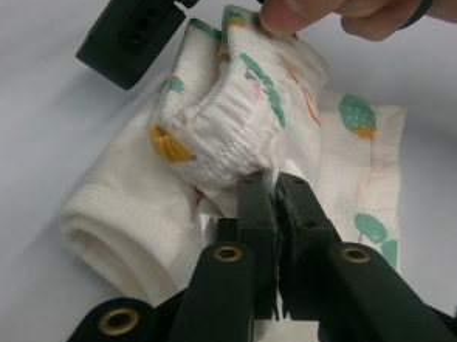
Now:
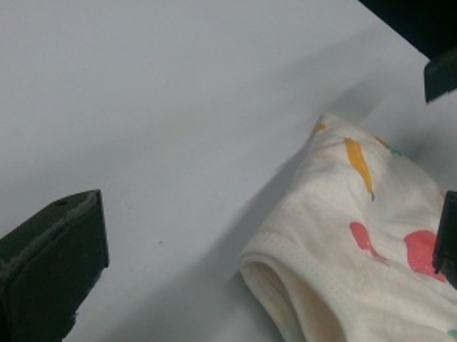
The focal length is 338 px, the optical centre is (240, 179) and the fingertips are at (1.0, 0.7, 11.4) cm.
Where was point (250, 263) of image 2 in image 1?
[71, 235]
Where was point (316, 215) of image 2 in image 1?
[145, 148]
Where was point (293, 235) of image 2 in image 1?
[109, 180]
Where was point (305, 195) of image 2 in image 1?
[134, 129]
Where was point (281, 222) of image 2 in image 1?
[97, 168]
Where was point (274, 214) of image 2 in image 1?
[95, 163]
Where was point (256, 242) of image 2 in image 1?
[69, 202]
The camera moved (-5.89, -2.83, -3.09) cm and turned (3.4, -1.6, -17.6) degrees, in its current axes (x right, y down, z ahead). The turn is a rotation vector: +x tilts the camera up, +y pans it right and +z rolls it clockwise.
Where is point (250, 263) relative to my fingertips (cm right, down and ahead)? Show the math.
Same point in image 1: (71, 235)
Lens distortion: small
Without the rotation = (71, 235) rotated by (-3.4, 1.6, 17.6) degrees = (69, 202)
Disparity in x = 69 - 250 = -181 px
Pixels from centre = 69 - 240 = -171 px
Depth = (focal length · move right - pixels from centre · move ahead) / disparity = (338 · (-5.89) - (-171) · (-3.09)) / (-181) = (-1990.82 - 528.39) / (-181) = -2519.21 / (-181) = 13.9 cm
Right of the camera = (x - centre x) · depth / focal length = (250 - 240) · 13.9 / 338 = 0.4 cm
Down from the camera = (y - centre y) · depth / focal length = (263 - 179) · 13.9 / 338 = 3.5 cm
Offset = (right, down, depth) - fingertips = (0.4, 3.5, 13.9) - (1.0, 0.7, 11.4) = (-0.6, 2.8, 2.5) cm
Between the fingers? no
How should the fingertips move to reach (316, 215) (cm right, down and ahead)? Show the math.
Same point in image 1: (145, 148)
Lens distortion: small
Without the rotation = (145, 148) rotated by (-3.4, 1.6, 17.6) degrees = (166, 143)
Disparity in x = 166 - 316 = -150 px
Pixels from centre = 166 - 240 = -74 px
Depth = (focal length · move right - pixels from centre · move ahead) / disparity = (338 · (-5.89) - (-74) · (-3.09)) / (-150) = (-1990.82 - 228.66) / (-150) = -2219.48 / (-150) = 14.8 cm
Right of the camera = (x - centre x) · depth / focal length = (316 - 240) · 14.8 / 338 = 3.3 cm
Down from the camera = (y - centre y) · depth / focal length = (215 - 179) · 14.8 / 338 = 1.6 cm
Offset = (right, down, depth) - fingertips = (3.3, 1.6, 14.8) - (1.0, 0.7, 11.4) = (2.3, 0.9, 3.4) cm
Between the fingers? no
